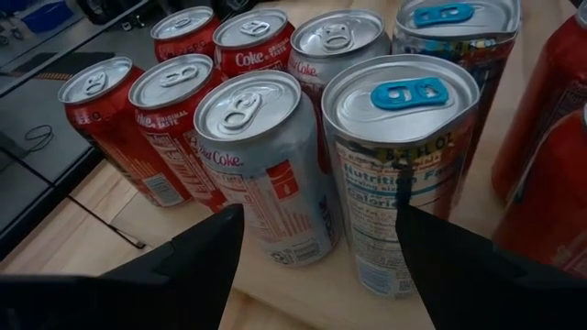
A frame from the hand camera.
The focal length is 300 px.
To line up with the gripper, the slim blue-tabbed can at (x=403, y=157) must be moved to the left in this image.
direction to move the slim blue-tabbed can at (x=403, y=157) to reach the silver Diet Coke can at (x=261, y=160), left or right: left
